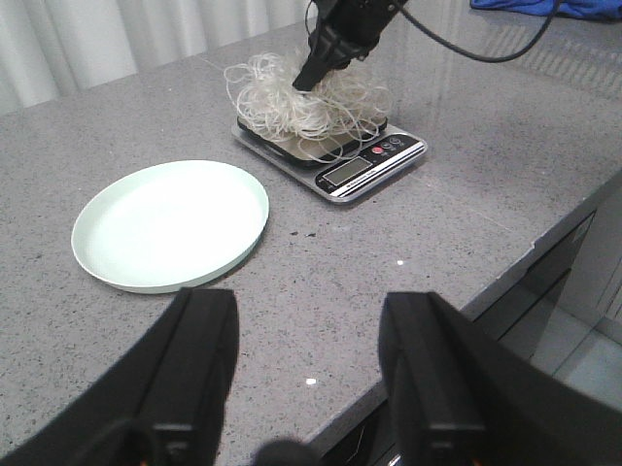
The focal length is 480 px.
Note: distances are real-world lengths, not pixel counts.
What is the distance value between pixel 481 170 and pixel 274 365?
320 mm

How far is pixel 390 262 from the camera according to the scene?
0.426 m

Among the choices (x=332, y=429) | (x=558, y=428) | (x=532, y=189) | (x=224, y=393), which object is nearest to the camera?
(x=558, y=428)

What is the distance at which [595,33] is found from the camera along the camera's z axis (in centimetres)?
82.2

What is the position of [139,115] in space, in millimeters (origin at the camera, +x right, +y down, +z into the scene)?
(-239, -134, 665)

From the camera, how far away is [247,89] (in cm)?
54.8

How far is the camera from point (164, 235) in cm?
46.1

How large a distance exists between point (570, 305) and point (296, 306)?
1169mm

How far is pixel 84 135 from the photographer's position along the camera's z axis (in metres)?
0.627

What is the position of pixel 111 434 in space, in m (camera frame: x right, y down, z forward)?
(-0.028, 0.032, 0.068)

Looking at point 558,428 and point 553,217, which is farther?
point 553,217

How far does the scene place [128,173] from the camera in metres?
0.554

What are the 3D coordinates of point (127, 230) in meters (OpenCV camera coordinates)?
(-0.179, 0.019, 0.467)

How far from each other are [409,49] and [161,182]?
19.34 inches

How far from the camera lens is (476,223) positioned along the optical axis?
0.460 meters

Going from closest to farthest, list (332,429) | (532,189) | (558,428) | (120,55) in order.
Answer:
(558,428) → (332,429) → (532,189) → (120,55)

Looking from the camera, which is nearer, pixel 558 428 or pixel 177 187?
pixel 558 428

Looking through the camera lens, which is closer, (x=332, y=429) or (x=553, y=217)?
(x=332, y=429)

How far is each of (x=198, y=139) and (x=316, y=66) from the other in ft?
0.679

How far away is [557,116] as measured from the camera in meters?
0.610

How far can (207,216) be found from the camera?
47.7cm

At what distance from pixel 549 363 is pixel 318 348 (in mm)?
1101

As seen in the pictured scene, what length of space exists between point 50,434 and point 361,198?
1.447 feet
